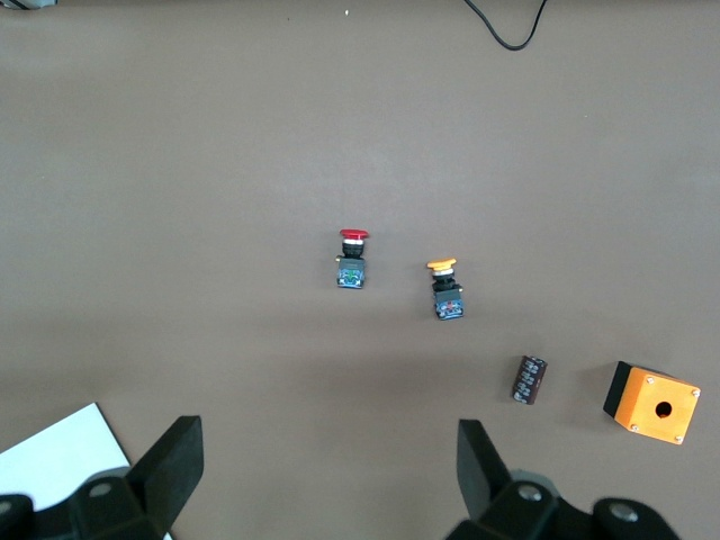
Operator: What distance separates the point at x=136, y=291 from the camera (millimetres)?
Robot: Roughly 629mm
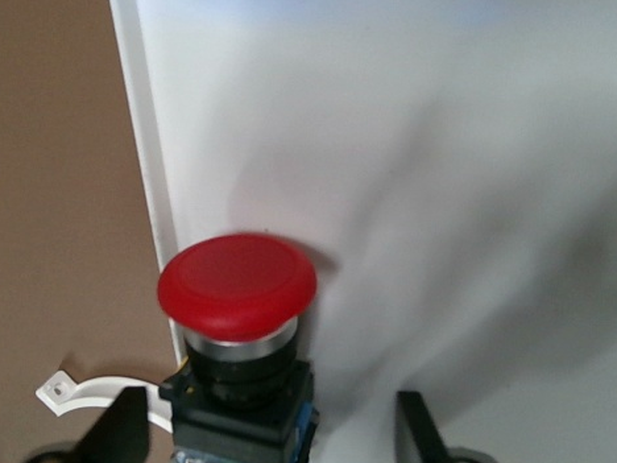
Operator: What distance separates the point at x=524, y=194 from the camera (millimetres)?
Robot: Roughly 184mm
